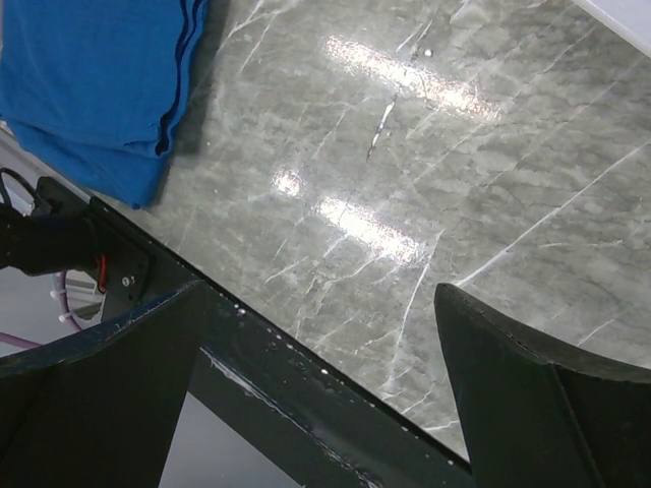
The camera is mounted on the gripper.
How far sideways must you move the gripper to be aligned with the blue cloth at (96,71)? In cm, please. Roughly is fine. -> For the blue cloth at (96,71): 23cm to the left.
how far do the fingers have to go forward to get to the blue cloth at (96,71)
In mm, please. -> Around 287mm forward.
